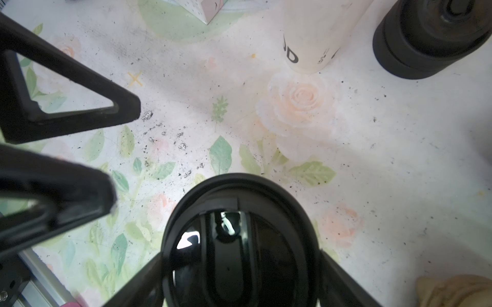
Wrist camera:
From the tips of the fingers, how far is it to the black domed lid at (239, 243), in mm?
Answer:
18 millimeters
